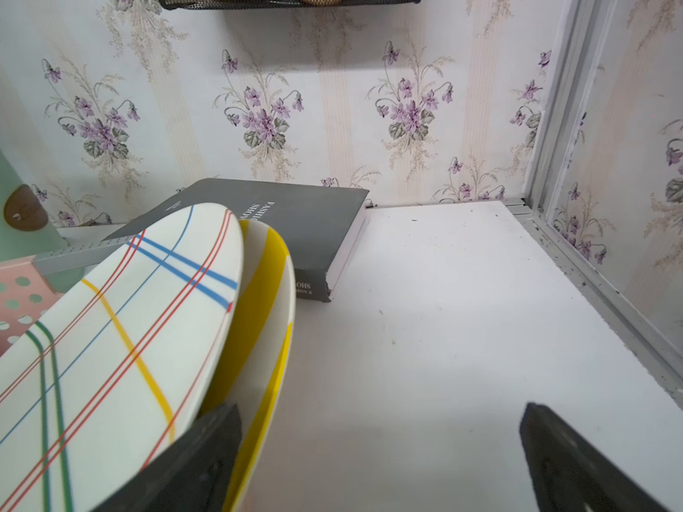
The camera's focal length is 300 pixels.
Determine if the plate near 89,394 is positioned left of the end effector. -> Yes
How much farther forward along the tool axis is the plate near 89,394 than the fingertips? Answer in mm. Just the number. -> 35
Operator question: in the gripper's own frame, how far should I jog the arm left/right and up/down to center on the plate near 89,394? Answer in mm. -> left 137 / down 33
